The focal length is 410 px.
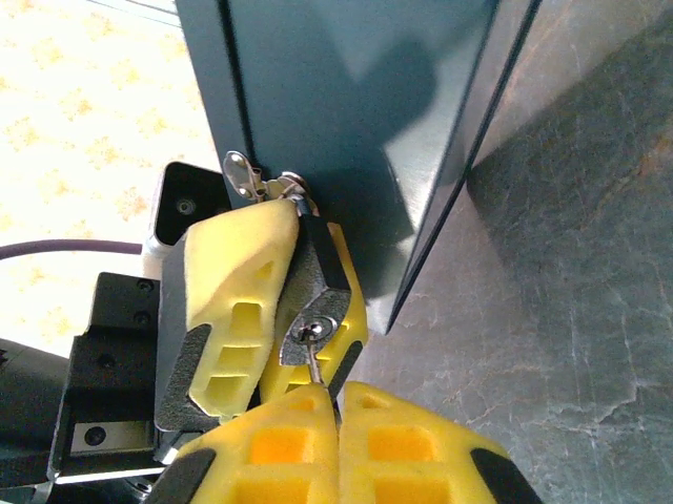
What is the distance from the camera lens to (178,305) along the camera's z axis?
113mm

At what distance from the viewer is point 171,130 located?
700 millimetres

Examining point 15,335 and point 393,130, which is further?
point 15,335

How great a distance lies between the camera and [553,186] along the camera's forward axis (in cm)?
17.4

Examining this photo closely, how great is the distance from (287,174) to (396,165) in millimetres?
42

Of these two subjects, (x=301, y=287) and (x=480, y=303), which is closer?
(x=301, y=287)

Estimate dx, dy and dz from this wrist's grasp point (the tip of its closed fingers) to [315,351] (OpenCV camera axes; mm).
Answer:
(-7, -7, 19)

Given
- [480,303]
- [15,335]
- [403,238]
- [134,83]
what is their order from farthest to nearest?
[134,83]
[15,335]
[480,303]
[403,238]

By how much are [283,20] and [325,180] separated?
4.2 centimetres

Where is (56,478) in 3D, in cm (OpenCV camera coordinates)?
(-8.4, 6.8, 12.0)

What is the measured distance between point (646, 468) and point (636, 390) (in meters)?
0.021

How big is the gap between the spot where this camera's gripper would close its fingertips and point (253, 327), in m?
0.033

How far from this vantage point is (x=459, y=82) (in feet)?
0.229

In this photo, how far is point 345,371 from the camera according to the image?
0.442 feet

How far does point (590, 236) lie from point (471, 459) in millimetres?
118

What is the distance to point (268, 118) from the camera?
0.110 meters

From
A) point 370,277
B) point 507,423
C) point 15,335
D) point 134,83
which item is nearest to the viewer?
point 370,277

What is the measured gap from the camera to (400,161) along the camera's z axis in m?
0.092

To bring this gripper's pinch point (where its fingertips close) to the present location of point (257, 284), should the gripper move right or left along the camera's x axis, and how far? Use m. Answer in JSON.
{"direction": "left", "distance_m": 0.022}

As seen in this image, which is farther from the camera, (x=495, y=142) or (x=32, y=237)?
(x=32, y=237)

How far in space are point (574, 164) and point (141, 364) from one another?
0.182 m

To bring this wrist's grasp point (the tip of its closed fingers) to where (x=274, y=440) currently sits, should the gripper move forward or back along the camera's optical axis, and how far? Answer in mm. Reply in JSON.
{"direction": "back", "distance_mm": 21}

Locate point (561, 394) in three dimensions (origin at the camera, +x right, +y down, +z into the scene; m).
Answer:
(0.079, 0.052, 0.147)

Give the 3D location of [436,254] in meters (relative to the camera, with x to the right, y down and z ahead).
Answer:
(0.064, 0.004, 0.276)

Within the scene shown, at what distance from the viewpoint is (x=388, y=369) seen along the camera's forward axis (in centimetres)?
32.0

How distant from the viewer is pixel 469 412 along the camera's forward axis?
20.0 centimetres

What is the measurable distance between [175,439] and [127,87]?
0.729 metres
